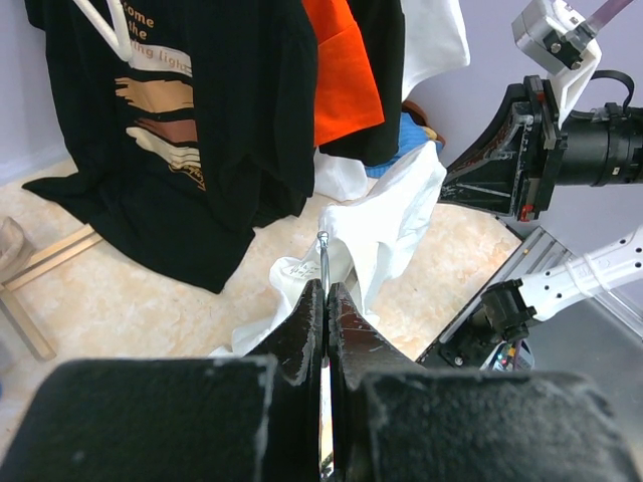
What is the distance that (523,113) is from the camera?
28.4cm

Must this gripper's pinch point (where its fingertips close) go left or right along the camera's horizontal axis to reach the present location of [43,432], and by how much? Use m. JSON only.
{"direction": "left", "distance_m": 0.023}

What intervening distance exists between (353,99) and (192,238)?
362 mm

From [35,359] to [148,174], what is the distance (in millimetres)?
328

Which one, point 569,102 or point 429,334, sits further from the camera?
point 429,334

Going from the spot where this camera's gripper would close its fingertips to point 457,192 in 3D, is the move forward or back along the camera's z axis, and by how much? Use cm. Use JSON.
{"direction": "forward", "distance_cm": 21.0}

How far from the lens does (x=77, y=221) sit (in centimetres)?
68.0

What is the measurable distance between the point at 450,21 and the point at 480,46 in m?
0.30

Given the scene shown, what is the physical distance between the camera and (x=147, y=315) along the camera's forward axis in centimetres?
62.2

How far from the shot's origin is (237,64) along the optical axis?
42.0 centimetres

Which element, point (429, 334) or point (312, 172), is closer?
point (312, 172)

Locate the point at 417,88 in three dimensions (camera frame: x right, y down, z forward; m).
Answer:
(0.209, -0.352, 0.900)

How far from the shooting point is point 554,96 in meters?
0.29

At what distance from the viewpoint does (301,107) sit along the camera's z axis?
41.7cm

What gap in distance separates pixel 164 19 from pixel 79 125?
27.2cm

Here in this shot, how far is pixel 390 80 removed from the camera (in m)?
0.51

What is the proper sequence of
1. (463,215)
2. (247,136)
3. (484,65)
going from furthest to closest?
1. (463,215)
2. (484,65)
3. (247,136)

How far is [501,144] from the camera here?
0.30 metres

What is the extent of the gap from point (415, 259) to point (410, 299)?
8.9 cm

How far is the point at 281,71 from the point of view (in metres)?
0.41

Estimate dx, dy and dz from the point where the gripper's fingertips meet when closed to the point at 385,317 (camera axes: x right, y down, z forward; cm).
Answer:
(10.4, 11.7, 55.2)

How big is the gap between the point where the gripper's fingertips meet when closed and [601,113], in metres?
0.28

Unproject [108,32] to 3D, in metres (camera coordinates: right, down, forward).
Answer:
(-0.161, -0.154, 0.285)

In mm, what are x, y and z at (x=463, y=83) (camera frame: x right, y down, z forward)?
(285, -329, 812)

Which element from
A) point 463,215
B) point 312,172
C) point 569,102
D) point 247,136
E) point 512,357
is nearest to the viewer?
point 569,102

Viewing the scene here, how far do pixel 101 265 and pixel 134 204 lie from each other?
115 mm

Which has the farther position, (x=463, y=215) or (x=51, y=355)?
(x=463, y=215)
